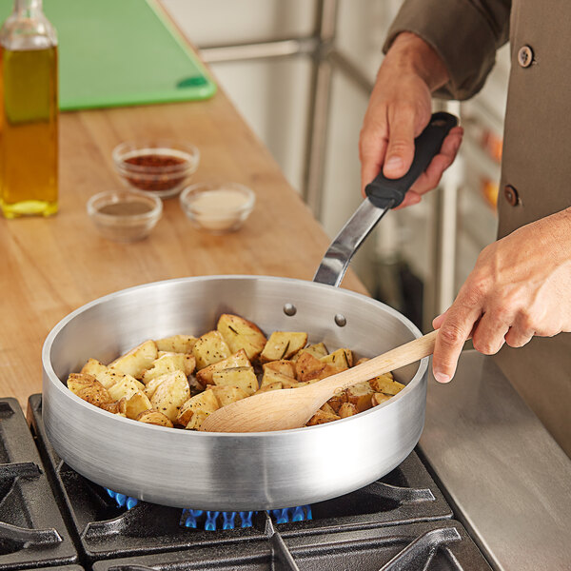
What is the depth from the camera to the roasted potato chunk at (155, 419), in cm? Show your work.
Opposite edges: (137, 418), (173, 425)
Physical span across the line of sight ≈ 2.5 cm
Apparent span = √((173 − 137)² + (425 − 418)²) = 37 px
Focal length ≈ 2020 px
Distance from the camera = focal length × physical span ÷ apparent span = 2020 × 2.5 ÷ 37 = 136.5 cm
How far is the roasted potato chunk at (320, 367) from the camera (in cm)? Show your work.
Opposite edges: (298, 355), (337, 373)
Physical span across the line of sight ≈ 3.0 cm
Apparent span = √((337 − 298)² + (373 − 355)²) = 43 px
Distance from the camera = focal length × physical span ÷ apparent span = 2020 × 3.0 ÷ 43 = 140.9 cm
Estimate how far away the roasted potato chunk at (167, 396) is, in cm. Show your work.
Opposite edges: (183, 372), (160, 412)
Physical span across the line of sight ≈ 3.2 cm
Apparent span = √((183 − 160)² + (412 − 372)²) = 46 px
Distance from the camera = focal length × physical span ÷ apparent span = 2020 × 3.2 ÷ 46 = 140.5 cm
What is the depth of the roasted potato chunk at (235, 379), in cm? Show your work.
Opposite edges: (214, 383), (257, 379)
Physical span across the line of sight ≈ 3.1 cm
Apparent span = √((257 − 214)² + (383 − 379)²) = 43 px
Distance from the camera = focal length × physical span ÷ apparent span = 2020 × 3.1 ÷ 43 = 145.6 cm
